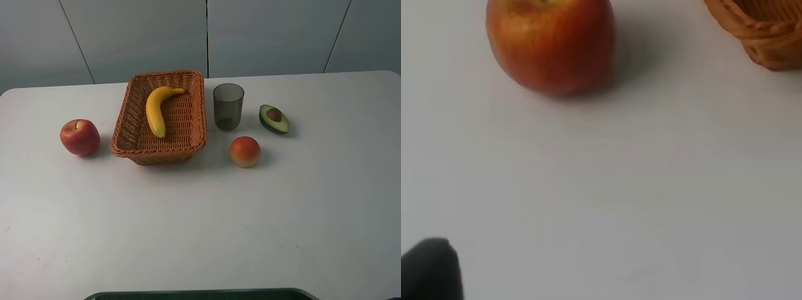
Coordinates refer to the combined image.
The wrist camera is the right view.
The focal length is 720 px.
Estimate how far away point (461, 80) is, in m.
0.486
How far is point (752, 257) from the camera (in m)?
0.403
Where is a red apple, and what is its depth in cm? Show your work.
Location: (549, 29)
Opposite edges: (491, 41), (613, 20)
Size in pixels = sqrt((613 - 491)^2 + (41 - 20)^2) = 124 px
Physical size ≈ 7.6 cm
Distance = focal length * physical size / size in pixels = 720 * 7.6 / 124 = 44.1 cm
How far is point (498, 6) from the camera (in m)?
0.438
